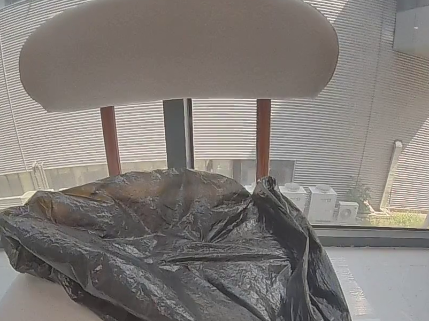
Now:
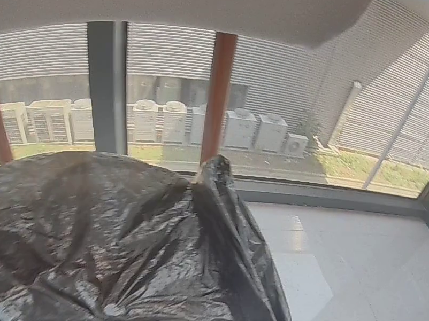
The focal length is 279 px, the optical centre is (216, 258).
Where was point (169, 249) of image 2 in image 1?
[241, 220]
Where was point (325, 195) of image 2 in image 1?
[369, 235]
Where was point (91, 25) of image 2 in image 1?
[166, 104]
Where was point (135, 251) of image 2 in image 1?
[219, 218]
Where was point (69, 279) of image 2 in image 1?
[181, 229]
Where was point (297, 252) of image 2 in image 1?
[347, 284]
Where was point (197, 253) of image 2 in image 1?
[257, 222]
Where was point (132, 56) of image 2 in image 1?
[197, 138]
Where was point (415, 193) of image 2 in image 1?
out of view
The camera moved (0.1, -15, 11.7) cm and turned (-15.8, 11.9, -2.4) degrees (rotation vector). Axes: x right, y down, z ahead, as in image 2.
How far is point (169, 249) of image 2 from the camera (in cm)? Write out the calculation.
In image 1: (241, 220)
Lens distortion: small
With the camera's turn undone = (241, 220) rotated by (15.8, -11.9, 2.4) degrees = (186, 136)
Disparity in y = 136 - 249 = -113 px
Pixels from centre = 136 - 258 = -122 px
Depth = (focal length · move down - pixels from centre · move ahead) / disparity = (279 · (-15) - (-122) · 11.7) / (-113) = (-4185 - (-1427.4)) / (-113) = -2757.6 / (-113) = 24.4 cm
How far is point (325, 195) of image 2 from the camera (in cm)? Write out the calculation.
In image 1: (369, 235)
Lens distortion: too large to triangulate
Estimated depth ≈ 109.9 cm
